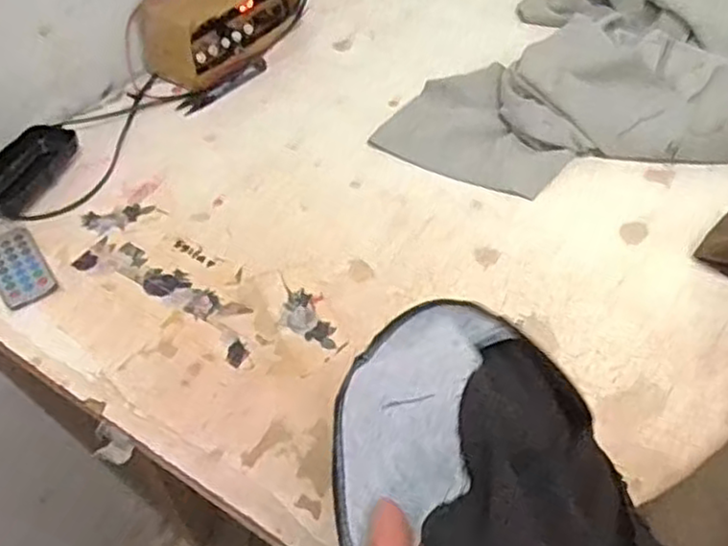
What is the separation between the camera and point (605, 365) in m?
0.514

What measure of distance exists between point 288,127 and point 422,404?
0.496 metres

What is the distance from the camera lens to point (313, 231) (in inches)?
24.28

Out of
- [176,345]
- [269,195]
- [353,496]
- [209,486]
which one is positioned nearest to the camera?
[353,496]

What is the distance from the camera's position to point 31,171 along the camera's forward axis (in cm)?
66.2

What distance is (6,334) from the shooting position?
1.807ft

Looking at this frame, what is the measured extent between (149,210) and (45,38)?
0.660 ft

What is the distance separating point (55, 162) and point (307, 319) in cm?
30.5

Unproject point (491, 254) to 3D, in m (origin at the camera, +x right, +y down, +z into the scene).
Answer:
(0.106, -0.015, 0.590)

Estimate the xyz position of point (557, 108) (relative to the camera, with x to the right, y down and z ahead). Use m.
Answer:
(0.178, -0.151, 0.650)

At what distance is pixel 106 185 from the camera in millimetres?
659

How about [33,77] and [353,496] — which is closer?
[353,496]

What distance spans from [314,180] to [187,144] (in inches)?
5.32

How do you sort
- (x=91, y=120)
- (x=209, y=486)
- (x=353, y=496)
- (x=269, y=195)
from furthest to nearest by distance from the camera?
(x=91, y=120) > (x=269, y=195) > (x=209, y=486) > (x=353, y=496)

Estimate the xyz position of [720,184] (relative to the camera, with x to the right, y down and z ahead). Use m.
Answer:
(0.320, -0.079, 0.633)

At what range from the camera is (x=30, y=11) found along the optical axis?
25.52 inches

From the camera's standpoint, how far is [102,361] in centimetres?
53.3

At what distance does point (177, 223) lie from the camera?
624 mm

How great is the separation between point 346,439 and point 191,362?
283mm

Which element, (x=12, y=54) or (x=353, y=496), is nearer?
(x=353, y=496)

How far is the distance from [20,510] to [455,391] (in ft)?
2.903

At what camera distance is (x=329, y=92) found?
28.99 inches

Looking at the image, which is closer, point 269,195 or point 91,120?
point 269,195
